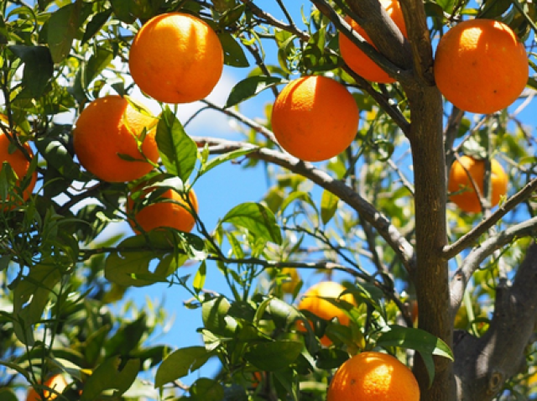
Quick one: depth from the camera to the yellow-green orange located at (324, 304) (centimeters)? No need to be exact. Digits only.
114
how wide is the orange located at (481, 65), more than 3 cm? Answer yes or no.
yes
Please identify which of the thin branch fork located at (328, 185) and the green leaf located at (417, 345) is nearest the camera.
green leaf
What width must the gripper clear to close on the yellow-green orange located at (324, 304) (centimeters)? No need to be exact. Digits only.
7
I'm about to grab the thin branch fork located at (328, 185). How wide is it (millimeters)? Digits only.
12
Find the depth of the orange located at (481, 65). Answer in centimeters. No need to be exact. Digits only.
81
